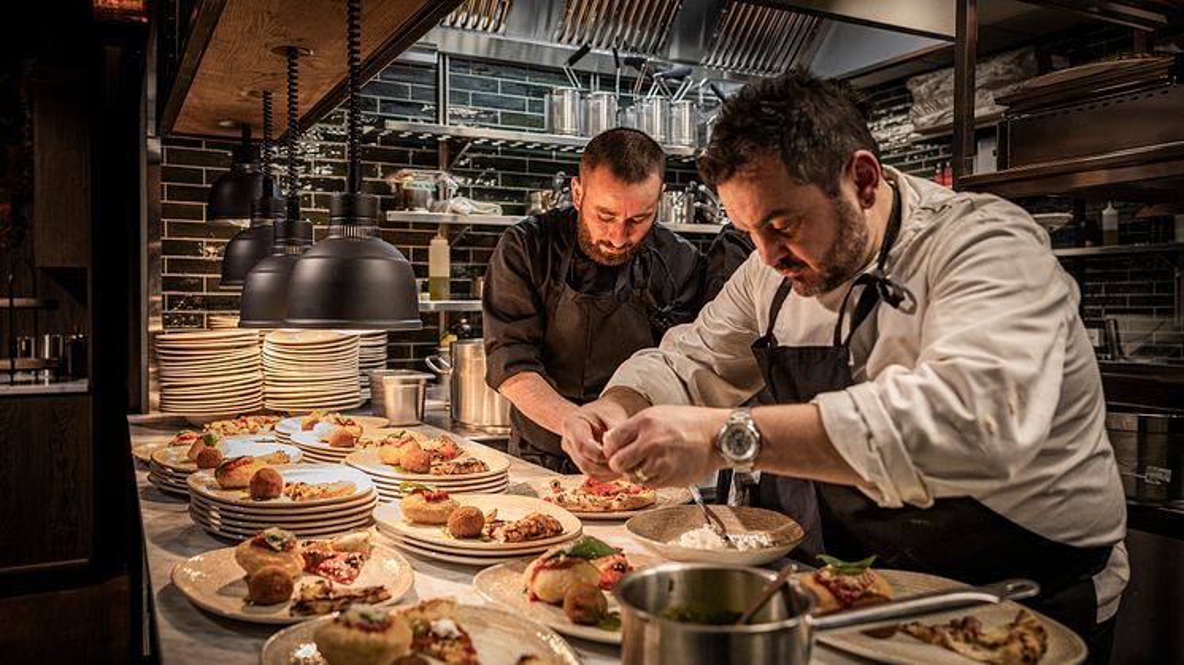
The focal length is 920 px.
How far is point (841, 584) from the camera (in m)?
1.402
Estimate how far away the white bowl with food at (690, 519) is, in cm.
181.7
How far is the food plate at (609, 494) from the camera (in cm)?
227.3
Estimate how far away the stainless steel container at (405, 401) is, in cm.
377.9
